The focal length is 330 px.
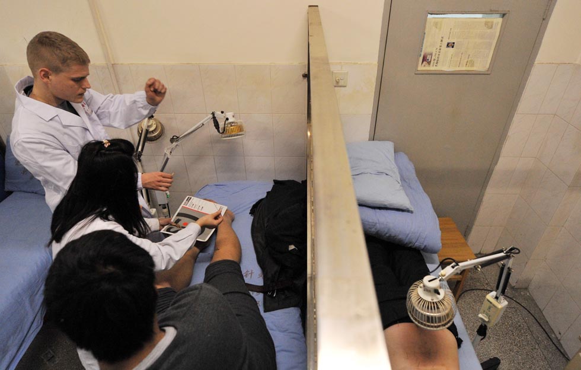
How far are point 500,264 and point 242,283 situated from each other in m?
0.93

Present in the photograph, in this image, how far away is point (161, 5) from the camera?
70.9 inches

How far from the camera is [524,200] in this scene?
7.36 ft

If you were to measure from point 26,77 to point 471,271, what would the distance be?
115 inches

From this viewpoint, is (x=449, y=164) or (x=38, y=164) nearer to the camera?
(x=38, y=164)

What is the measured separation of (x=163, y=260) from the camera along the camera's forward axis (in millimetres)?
1236

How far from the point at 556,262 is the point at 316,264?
2.30 metres

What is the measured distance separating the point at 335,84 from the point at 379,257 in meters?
1.06

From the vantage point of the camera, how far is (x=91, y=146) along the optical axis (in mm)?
1191

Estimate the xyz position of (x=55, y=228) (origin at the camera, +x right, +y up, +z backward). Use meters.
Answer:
(-0.86, -0.16, -1.20)

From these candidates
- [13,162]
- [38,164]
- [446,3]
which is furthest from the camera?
[13,162]

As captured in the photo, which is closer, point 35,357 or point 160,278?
point 160,278

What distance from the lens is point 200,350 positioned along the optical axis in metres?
0.78

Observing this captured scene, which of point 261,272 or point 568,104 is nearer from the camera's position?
point 261,272

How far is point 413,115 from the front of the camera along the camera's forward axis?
2078 mm

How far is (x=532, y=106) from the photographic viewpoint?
2004 millimetres

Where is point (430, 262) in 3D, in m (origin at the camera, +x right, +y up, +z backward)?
(0.74, -0.41, -1.72)

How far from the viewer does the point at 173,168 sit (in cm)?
234

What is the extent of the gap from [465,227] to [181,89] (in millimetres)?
2253

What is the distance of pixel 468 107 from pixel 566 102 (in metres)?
0.52

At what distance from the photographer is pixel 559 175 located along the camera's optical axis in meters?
1.96

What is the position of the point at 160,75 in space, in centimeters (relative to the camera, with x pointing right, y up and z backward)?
(-79, 67, -200)

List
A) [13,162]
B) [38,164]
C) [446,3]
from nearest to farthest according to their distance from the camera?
[38,164]
[446,3]
[13,162]
